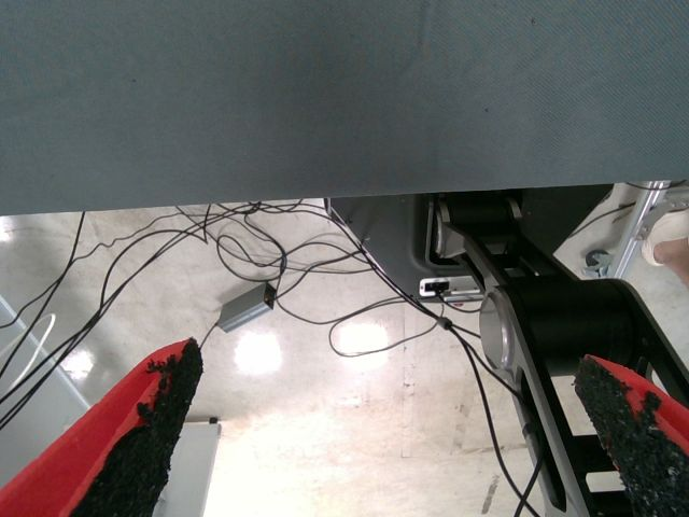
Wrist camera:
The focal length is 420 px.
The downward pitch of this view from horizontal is 52 deg.
